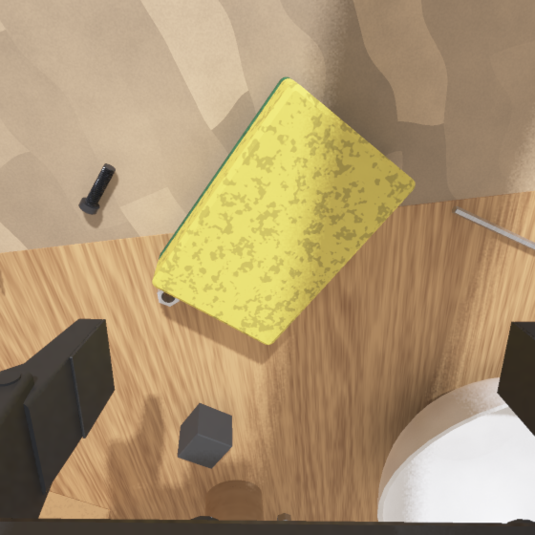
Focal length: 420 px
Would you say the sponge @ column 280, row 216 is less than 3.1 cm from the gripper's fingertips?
No
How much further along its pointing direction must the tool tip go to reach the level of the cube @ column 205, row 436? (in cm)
8.2 cm
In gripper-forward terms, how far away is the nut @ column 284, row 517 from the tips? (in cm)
12.8 cm
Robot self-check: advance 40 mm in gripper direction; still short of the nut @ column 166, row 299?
Yes
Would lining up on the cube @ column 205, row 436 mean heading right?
No
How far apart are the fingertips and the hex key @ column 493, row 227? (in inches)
5.2 in
